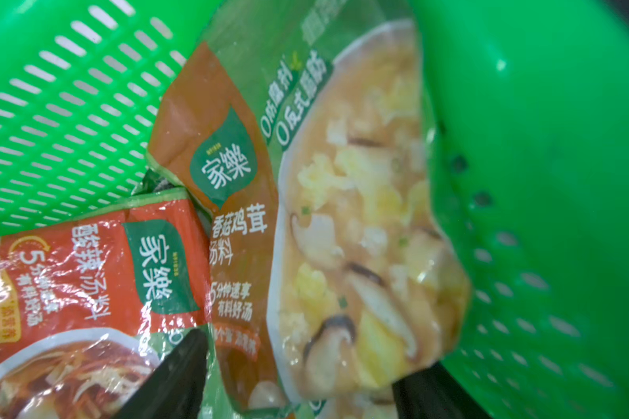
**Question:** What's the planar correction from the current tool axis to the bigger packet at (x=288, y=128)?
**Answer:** Move 0.2 centimeters left and 7.0 centimeters up.

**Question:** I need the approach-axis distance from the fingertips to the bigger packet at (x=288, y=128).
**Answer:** Something like 0.7 centimeters.

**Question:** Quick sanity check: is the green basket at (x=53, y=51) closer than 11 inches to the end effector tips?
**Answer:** Yes.

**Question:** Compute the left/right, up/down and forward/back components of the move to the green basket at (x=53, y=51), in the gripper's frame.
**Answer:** The gripper should go 7.9 centimeters left, 8.7 centimeters up and 3.2 centimeters forward.

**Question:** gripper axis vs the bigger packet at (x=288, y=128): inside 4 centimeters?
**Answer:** No.

